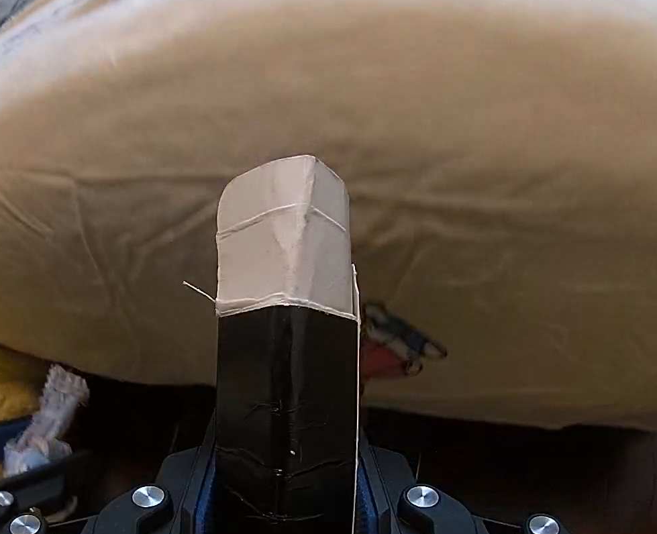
### How far into the scene is the spot located at <46, 427>, counting from the camera?
14.1 centimeters.

### Range to the point at <3, 80>?
17.3 centimeters.

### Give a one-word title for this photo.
Gripper

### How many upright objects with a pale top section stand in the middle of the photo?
Just one

### Which object has the greater depth, the point at <172, 9> or the point at <435, 388>?
The point at <435, 388>.

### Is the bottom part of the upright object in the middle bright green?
No, the bottom part of that upright object is black.

